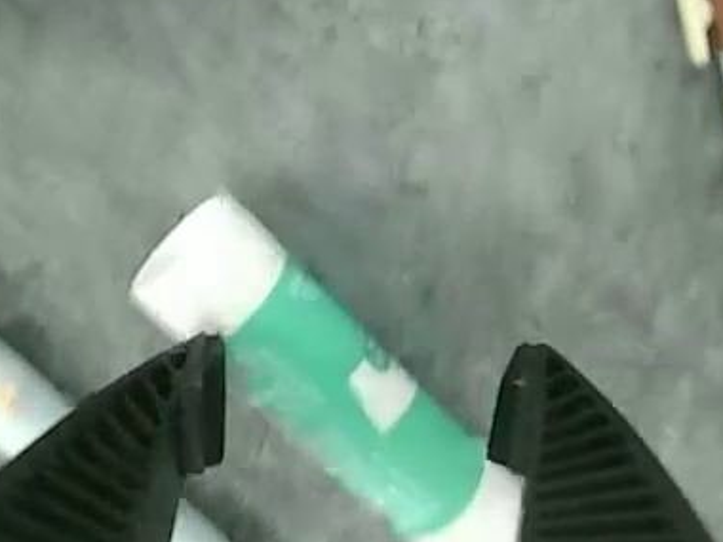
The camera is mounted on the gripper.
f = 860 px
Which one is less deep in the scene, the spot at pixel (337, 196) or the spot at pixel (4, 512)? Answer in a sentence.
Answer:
The spot at pixel (4, 512) sits closer.
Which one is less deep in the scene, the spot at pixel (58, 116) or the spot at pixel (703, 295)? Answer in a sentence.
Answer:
The spot at pixel (58, 116) sits closer.
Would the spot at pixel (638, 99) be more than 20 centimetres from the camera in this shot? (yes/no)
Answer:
no
